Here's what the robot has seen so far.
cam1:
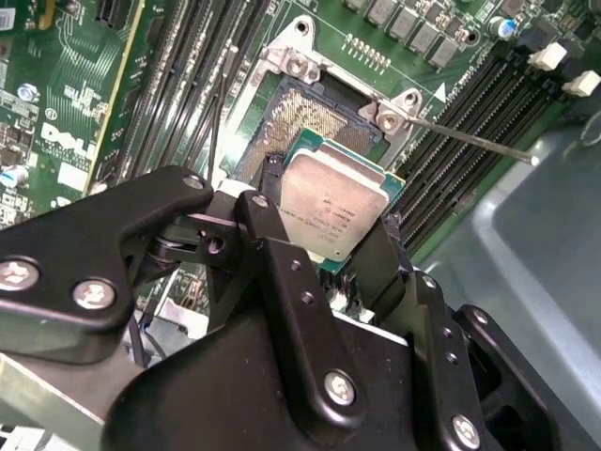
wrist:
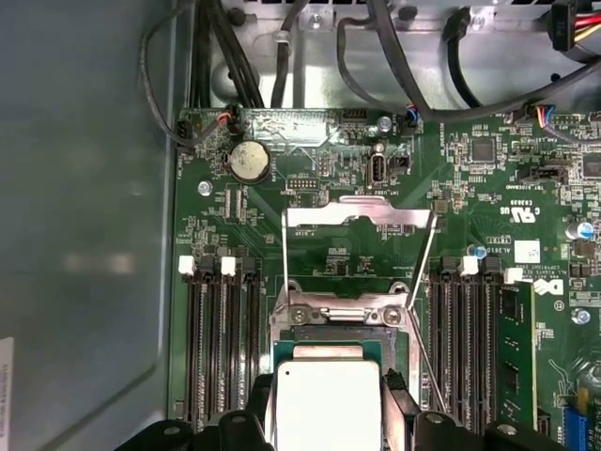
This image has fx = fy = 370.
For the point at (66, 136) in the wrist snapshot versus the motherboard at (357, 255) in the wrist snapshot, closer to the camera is the point at (66, 136) in the wrist snapshot.
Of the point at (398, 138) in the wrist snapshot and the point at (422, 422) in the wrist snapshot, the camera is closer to the point at (422, 422) in the wrist snapshot.
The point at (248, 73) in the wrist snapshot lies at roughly 0.212 metres from the camera.
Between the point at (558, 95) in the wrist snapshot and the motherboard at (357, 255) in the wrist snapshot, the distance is 0.147 metres.
